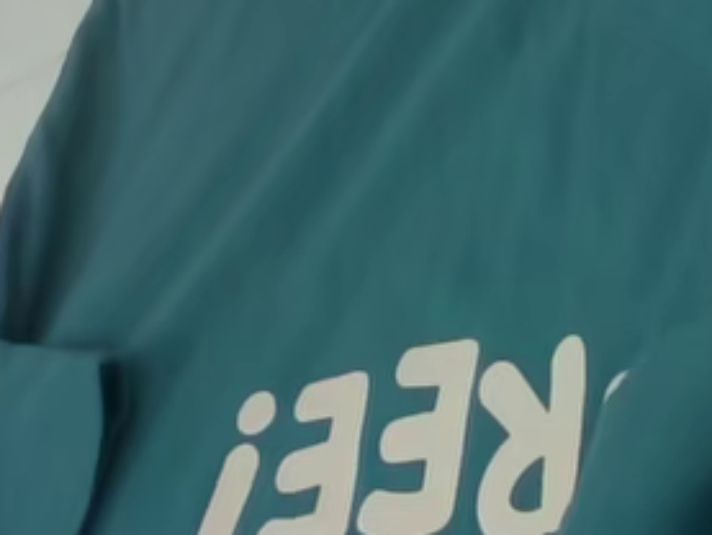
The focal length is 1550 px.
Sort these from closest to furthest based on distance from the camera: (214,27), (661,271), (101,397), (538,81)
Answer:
(661,271)
(538,81)
(101,397)
(214,27)

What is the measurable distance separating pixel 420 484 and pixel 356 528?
2.3 cm

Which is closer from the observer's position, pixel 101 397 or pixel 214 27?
pixel 101 397

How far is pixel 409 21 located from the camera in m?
0.48

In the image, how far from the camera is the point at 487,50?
1.442 feet

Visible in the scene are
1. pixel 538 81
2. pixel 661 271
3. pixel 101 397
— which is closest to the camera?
pixel 661 271

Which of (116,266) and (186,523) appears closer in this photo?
(186,523)

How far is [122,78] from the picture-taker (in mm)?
623

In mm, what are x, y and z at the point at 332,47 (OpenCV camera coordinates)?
(-7, -71, 509)

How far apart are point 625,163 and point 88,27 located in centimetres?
33.5

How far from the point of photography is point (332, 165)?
474 mm

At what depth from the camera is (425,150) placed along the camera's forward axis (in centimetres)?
44.2

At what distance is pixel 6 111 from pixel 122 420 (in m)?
0.26

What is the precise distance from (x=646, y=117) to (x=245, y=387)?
0.15 metres

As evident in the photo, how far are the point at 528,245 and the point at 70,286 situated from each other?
9.26 inches

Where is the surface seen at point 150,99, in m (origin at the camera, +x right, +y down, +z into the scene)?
(-0.076, -0.063, 0.597)

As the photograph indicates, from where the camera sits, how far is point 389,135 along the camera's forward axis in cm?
45.8

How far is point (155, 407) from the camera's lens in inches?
19.25

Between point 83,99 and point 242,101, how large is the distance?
0.12m

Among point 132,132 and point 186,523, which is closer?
point 186,523

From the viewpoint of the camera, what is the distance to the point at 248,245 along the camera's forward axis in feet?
1.60

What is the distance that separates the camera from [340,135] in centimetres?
47.7

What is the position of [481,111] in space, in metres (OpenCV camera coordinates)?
(0.035, -0.043, 0.429)
